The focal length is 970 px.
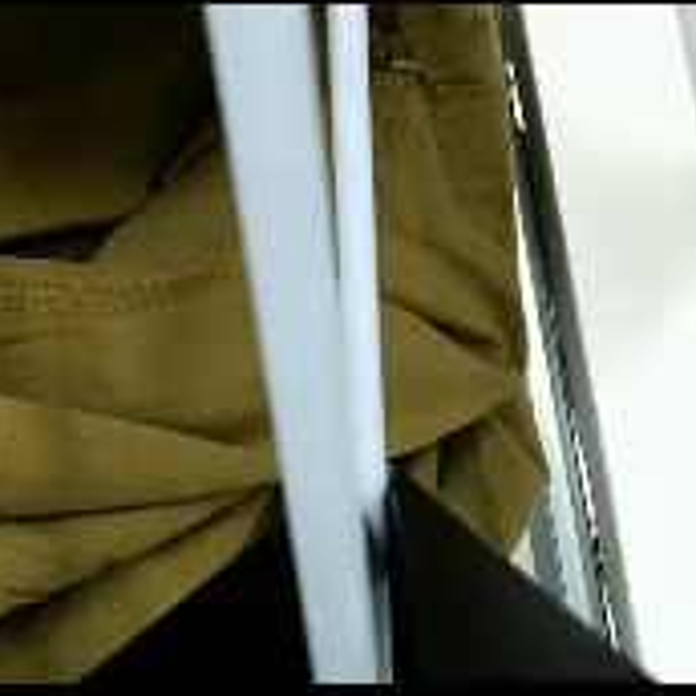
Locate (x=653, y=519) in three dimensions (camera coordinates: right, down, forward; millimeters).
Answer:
(101, 57, 320)

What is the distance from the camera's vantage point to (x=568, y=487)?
0.313 meters

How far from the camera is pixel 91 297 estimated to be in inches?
8.42

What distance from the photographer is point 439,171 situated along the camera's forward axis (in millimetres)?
263

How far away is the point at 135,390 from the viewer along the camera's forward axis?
211 mm

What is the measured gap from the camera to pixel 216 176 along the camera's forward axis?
0.239m

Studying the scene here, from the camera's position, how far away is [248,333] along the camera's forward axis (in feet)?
0.731

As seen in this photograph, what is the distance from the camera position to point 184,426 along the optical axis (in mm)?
214

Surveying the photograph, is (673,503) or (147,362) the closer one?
(147,362)

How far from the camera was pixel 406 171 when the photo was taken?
10.26 inches

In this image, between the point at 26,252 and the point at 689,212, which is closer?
the point at 26,252

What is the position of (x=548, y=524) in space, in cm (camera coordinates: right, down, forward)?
(6.4, 5.6, 30.9)

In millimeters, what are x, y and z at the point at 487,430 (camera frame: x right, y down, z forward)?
(38, 23, 266)

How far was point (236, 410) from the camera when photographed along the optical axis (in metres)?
0.219

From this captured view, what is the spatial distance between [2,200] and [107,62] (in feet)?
0.147

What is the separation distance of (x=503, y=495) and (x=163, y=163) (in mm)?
126

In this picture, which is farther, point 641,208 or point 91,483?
point 641,208

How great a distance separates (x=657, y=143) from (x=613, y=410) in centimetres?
9.7

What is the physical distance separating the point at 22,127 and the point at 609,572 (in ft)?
0.722

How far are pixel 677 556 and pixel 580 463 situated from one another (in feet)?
0.149

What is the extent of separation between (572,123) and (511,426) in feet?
0.404
